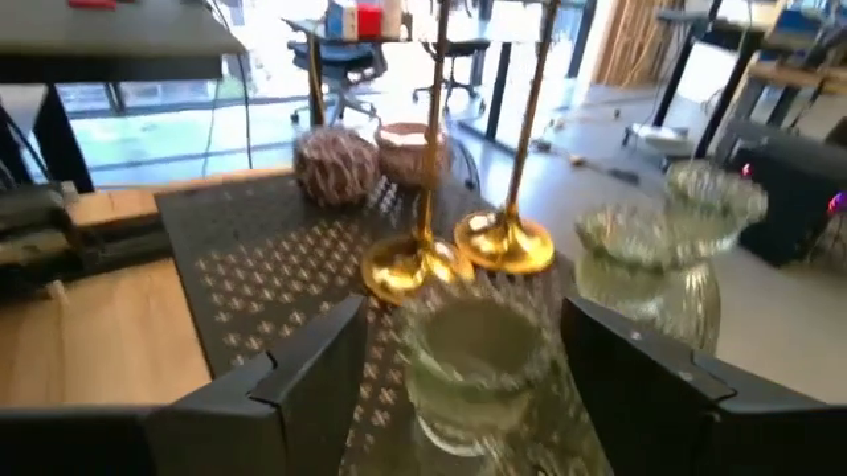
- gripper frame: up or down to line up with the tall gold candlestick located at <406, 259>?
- Down.
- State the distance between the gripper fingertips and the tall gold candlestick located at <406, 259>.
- 14.5 cm.
